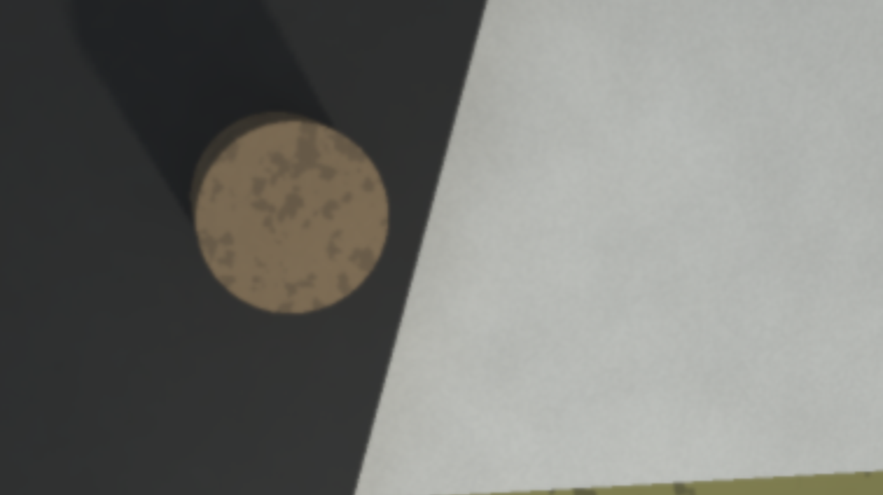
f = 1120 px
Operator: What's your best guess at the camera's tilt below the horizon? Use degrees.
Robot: Approximately 72°
